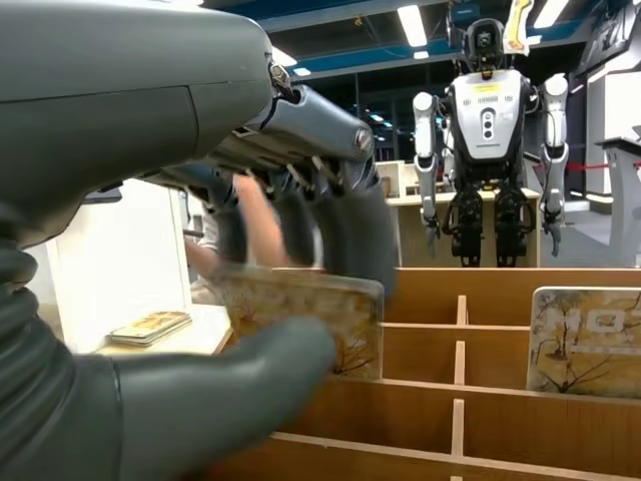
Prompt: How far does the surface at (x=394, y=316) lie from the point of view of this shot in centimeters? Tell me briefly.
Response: About 18.2 centimetres.

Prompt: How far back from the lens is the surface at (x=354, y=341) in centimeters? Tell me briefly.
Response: 13.0 centimetres or so.

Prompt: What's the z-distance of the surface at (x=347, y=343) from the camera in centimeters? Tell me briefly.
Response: The depth is 13.2 centimetres.

